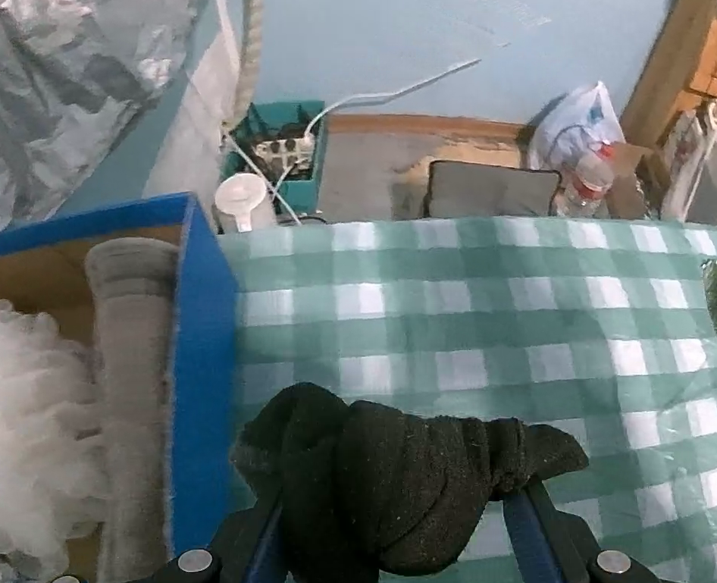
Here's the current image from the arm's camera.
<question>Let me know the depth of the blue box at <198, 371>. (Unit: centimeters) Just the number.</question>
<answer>24.9</answer>
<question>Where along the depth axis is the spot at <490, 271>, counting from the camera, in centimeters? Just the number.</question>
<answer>36.1</answer>
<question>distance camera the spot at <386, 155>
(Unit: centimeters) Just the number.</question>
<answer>138.5</answer>
